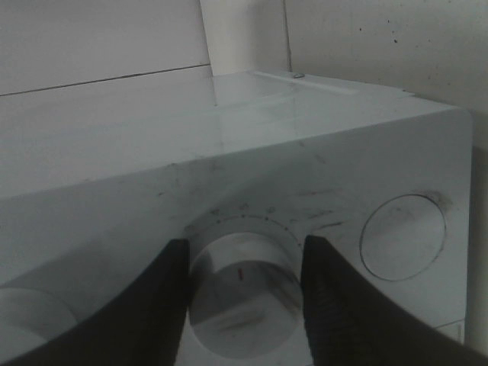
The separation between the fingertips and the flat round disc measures 6.4cm.
